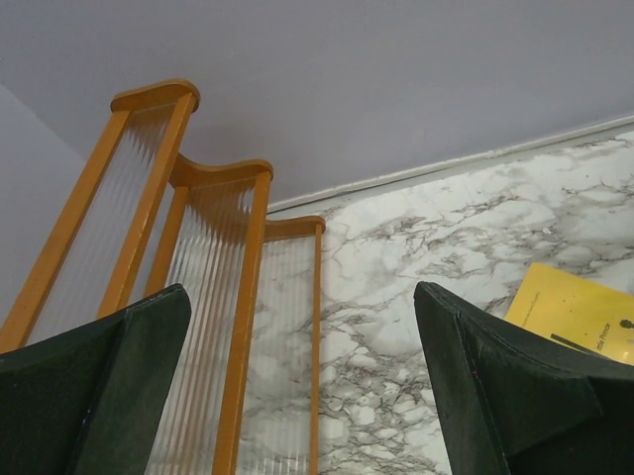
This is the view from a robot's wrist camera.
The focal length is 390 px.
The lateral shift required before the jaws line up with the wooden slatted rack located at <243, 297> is seventy-five millimetres left.
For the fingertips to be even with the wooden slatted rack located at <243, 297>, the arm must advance one hundred forty-four millimetres.
